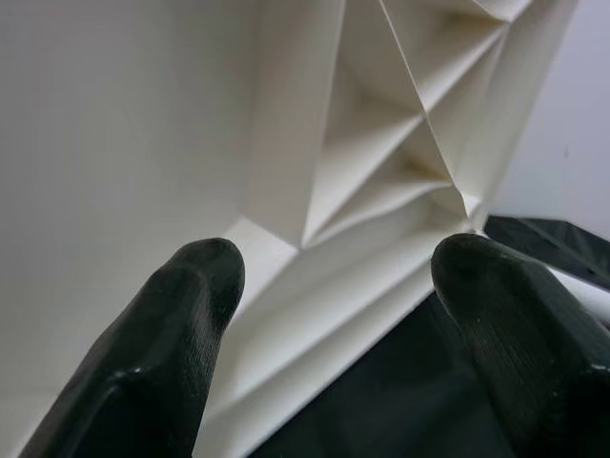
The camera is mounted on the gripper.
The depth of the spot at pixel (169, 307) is 66 mm.
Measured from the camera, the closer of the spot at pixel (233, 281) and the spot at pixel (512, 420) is the spot at pixel (512, 420).
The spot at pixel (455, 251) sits 92 mm from the camera.
